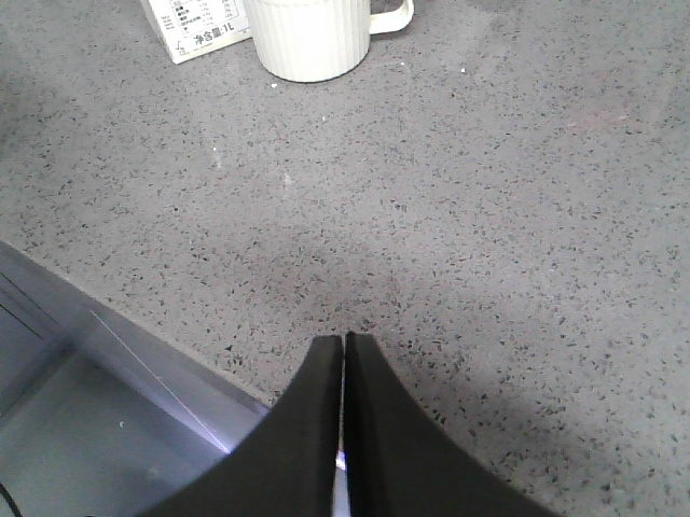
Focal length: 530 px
How far would I have to move to get from the point at (610, 212) to the point at (340, 263) in a straight line, in centimeters?
13.5 cm
Depth reading at the point at (535, 480), in centimeters?
19.5 cm
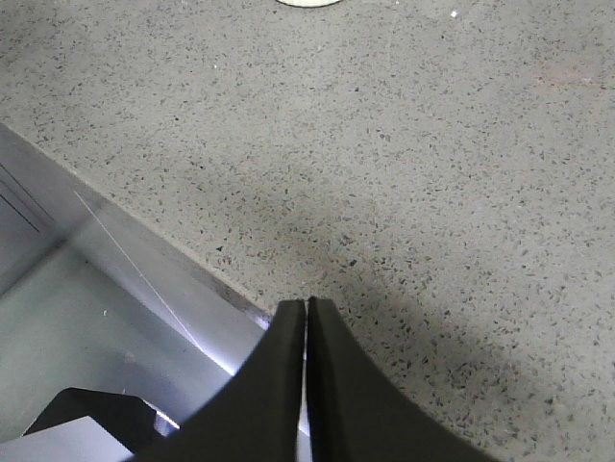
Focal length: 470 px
How far would I have to move to get from the point at (174, 194) to the point at (602, 61) in a straight line, in centimeters?
26.8 cm
Depth reading at the point at (174, 194), in centimeters?
24.6 cm
